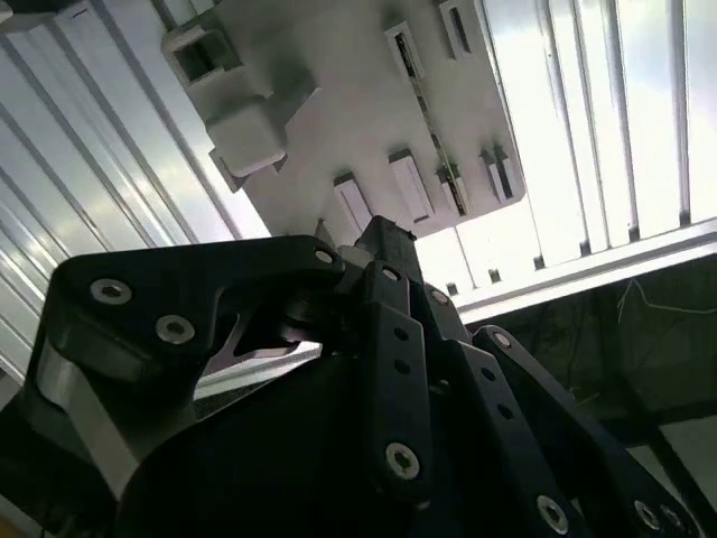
**Question:** The point at 109,49 is how far from the camera?
(a) 31 centimeters
(b) 5 centimeters
(c) 10 centimeters
(d) 18 centimeters
**Answer:** (a)

**Question:** How far does the point at 187,228 lie from the point of view of this shot?
(a) 118 centimeters
(b) 68 centimeters
(c) 39 centimeters
(d) 205 centimeters
**Answer:** (c)

**Question:** what is the distance from camera to the point at 80,205 minus the distance to the point at 388,263
(a) 101 centimeters
(b) 13 centimeters
(c) 25 centimeters
(d) 50 centimeters
**Answer:** (c)

**Question:** Order the point at 28,182 and the point at 59,371 by distance to the camera: which is closest?
(a) the point at 59,371
(b) the point at 28,182
**Answer:** (a)

**Question:** Determine whether the point at 143,300 is located at a distance greater than 10 centimeters from the camera.
(a) Yes
(b) No
**Answer:** (b)

**Question:** How far do you reckon the point at 143,300 is from the point at 59,371?
(a) 2 centimeters
(b) 9 centimeters
(c) 5 centimeters
(d) 3 centimeters
**Answer:** (a)

